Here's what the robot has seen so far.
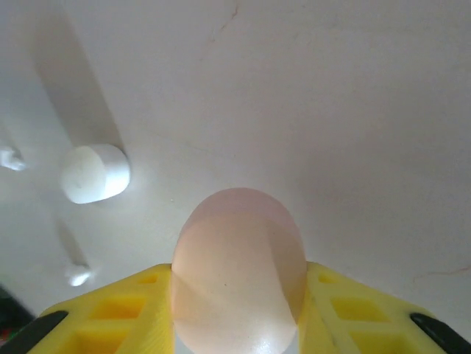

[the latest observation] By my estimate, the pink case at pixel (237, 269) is 8 centimetres from the camera.
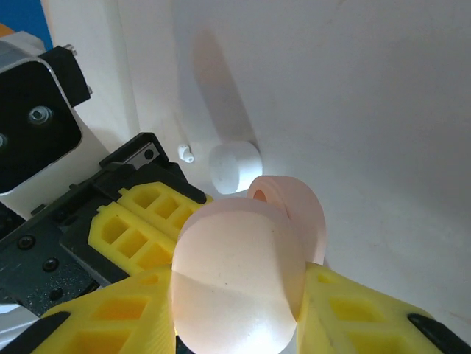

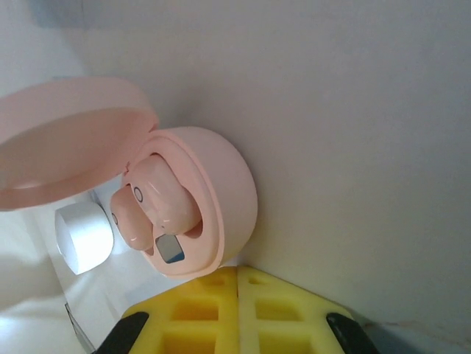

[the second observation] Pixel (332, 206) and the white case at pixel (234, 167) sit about 8 centimetres from each other.
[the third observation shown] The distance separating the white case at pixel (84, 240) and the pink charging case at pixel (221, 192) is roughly 14 centimetres.
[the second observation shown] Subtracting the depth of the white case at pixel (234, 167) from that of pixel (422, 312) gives -15 centimetres.
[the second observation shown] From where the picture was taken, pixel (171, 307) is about 7 centimetres away.
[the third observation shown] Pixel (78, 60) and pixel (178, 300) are 13 centimetres apart.
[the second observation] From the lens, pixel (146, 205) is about 13 centimetres away.
